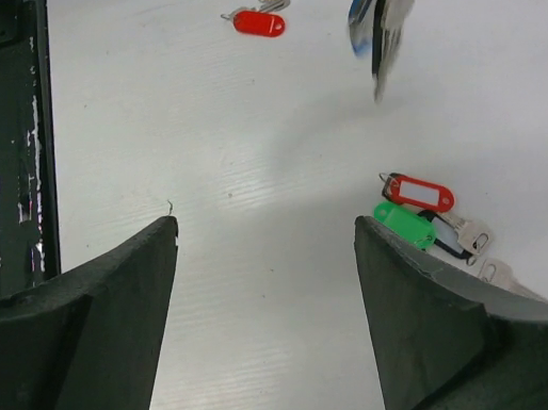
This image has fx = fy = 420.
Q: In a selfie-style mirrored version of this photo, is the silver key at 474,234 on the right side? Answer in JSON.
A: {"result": "no"}
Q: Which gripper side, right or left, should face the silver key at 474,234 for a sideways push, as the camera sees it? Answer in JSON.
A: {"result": "right"}
